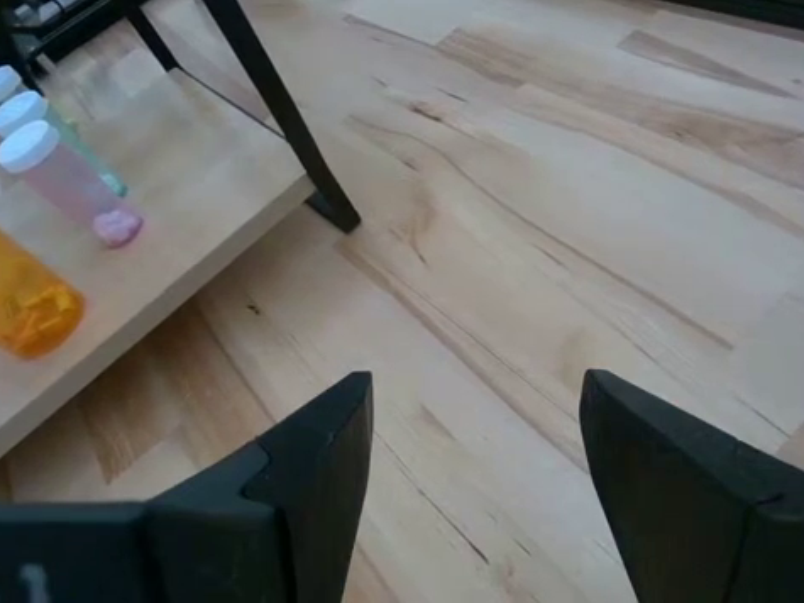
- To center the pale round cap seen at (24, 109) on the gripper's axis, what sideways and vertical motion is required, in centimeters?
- To center the pale round cap seen at (24, 109) on the tool axis, the gripper moves 19.9 centimeters to the left and 4.9 centimeters up.
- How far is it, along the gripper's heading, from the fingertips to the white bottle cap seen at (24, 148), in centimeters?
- Approx. 14.7 centimeters.
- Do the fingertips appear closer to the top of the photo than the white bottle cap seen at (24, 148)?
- No.
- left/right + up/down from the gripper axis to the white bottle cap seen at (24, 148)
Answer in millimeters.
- The gripper should go 182 millimeters to the left and 34 millimeters up.
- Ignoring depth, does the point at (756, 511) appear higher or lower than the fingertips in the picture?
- In the picture, the point at (756, 511) appears lower than the fingertips.
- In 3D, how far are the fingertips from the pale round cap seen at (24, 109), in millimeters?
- 271 millimeters away.
